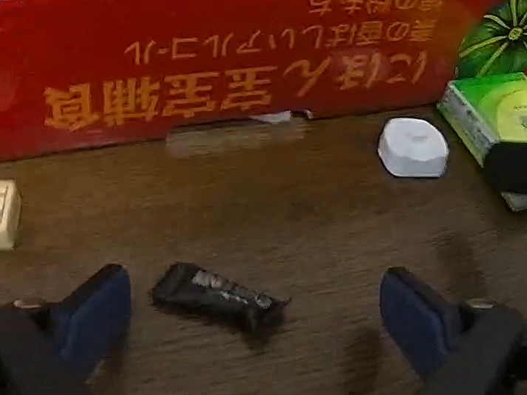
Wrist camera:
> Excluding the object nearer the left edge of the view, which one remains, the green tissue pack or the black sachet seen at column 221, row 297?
the green tissue pack
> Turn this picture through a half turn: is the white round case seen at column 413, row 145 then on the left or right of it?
left
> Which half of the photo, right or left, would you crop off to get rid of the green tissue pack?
right
